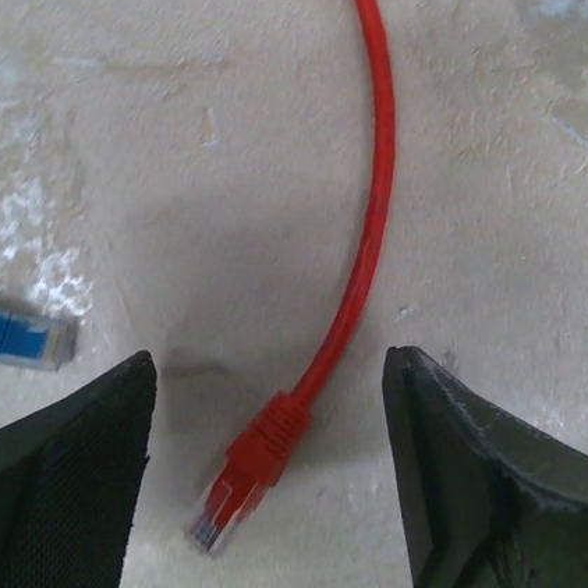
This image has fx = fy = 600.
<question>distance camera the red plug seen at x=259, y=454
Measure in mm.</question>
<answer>I'd estimate 150 mm.</answer>
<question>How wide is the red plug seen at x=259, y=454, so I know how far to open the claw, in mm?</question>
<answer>13 mm wide.</answer>
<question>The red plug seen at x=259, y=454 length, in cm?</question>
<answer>Looks like 4.4 cm.</answer>
